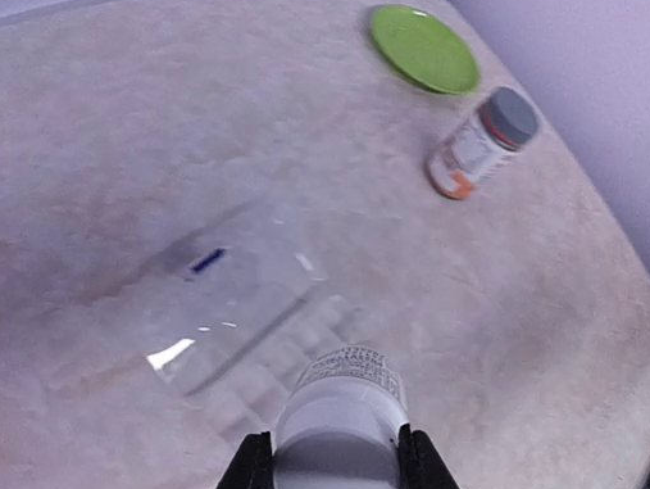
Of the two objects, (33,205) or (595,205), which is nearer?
(33,205)

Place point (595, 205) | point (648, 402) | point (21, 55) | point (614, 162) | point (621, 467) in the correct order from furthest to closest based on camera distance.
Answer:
point (614, 162)
point (595, 205)
point (648, 402)
point (621, 467)
point (21, 55)

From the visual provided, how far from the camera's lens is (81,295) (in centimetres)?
25.7

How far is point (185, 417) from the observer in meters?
0.253

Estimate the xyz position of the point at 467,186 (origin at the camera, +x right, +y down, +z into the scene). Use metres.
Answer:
(0.128, -0.051, 0.393)

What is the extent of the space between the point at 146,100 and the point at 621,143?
2.054ft

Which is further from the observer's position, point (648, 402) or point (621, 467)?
point (648, 402)

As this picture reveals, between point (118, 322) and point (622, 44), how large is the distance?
0.682 m

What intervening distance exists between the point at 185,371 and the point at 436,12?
0.572 meters

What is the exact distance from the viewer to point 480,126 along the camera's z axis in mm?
347

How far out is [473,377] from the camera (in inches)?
13.47

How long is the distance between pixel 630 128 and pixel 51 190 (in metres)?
0.700

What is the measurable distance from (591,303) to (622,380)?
0.097m

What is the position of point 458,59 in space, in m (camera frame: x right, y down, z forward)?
(0.166, -0.229, 0.515)

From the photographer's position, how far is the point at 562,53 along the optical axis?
0.579 meters

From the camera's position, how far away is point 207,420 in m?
0.257

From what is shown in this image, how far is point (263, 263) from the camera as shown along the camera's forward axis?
317 mm

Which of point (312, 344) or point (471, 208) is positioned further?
point (471, 208)

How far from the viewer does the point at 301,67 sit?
41.7cm

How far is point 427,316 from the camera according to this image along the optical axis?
13.78 inches

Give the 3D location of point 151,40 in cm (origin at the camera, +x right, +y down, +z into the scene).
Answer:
(-15.8, -18.4, 36.2)

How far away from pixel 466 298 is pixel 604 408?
209 mm

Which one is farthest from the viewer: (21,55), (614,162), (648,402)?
(614,162)
